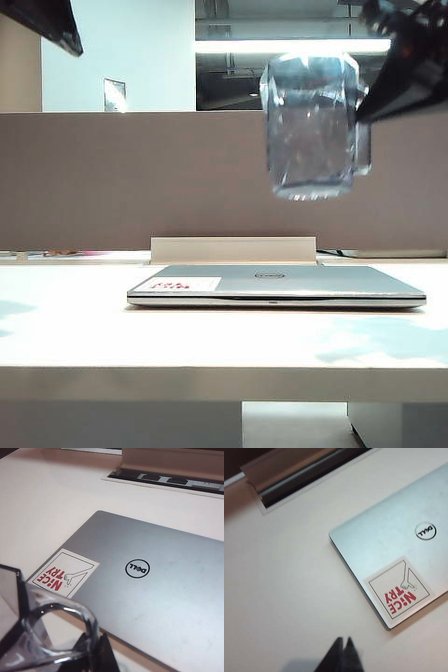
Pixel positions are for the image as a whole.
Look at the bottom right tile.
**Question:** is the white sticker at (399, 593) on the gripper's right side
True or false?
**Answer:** True

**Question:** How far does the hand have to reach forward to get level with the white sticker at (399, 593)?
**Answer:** About 0.229 m

